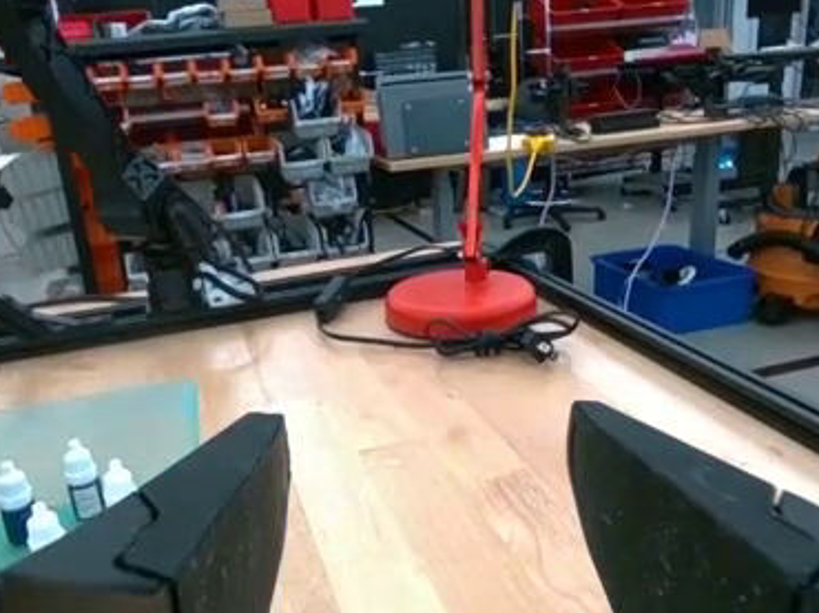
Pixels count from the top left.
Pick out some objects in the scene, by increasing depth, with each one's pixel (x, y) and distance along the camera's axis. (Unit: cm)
small white-capped bottle: [80, 470]; 42.3 cm
black power cord: [536, 337]; 58.4 cm
gray storage bin: [306, 169]; 221.8 cm
gray metal box: [428, 113]; 226.2 cm
blue plastic bin: [722, 293]; 260.0 cm
red storage bin: [574, 52]; 350.6 cm

